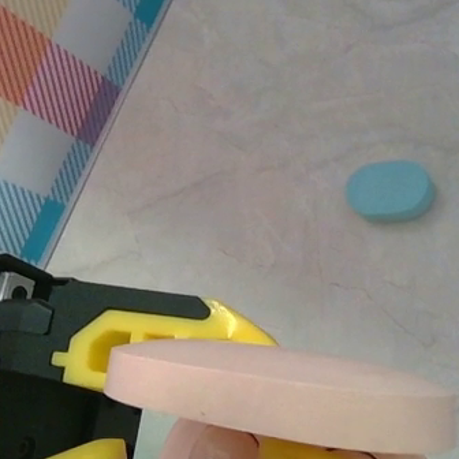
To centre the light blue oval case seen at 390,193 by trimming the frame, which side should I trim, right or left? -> left
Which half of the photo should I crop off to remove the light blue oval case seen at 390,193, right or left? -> right
